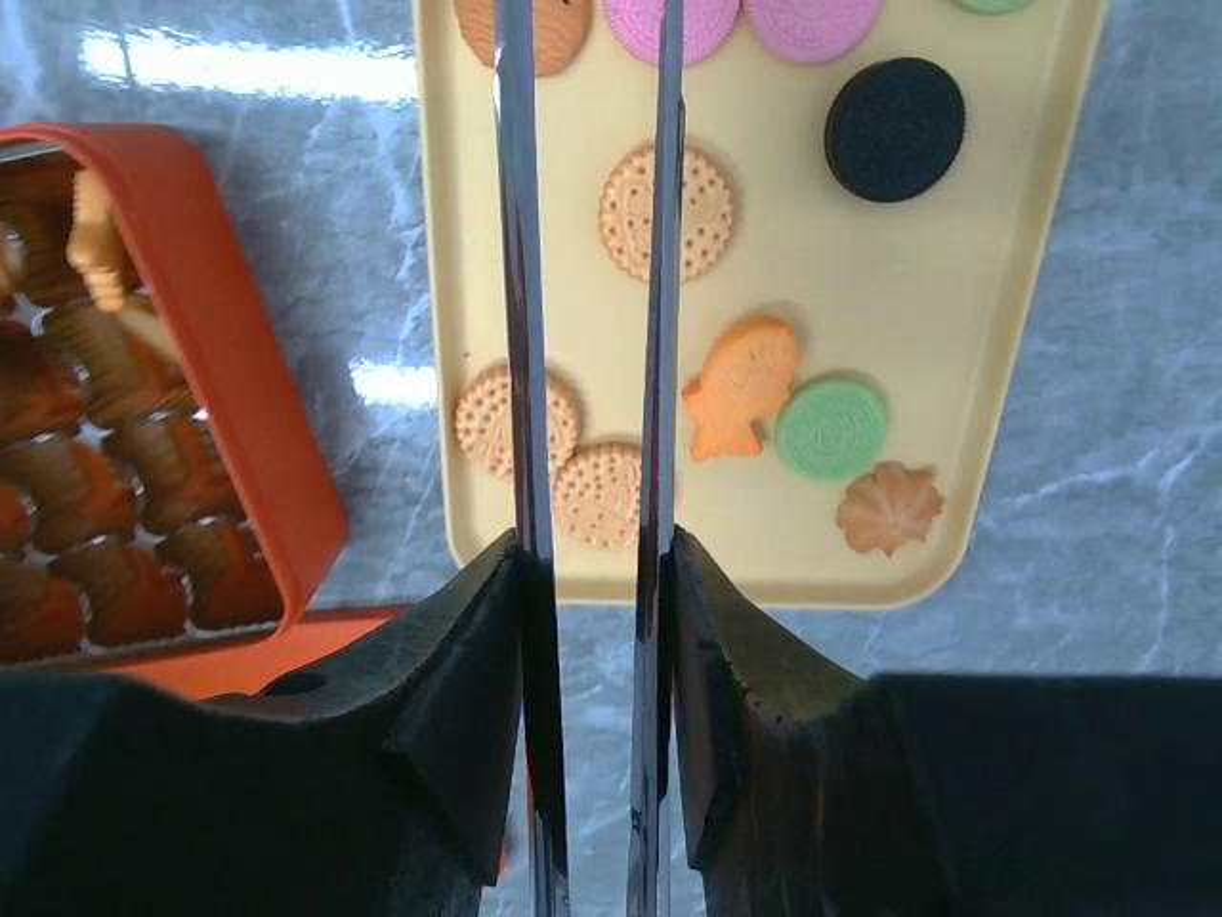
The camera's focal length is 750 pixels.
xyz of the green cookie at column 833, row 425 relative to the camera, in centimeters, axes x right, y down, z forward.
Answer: 8.3, -1.2, 29.8
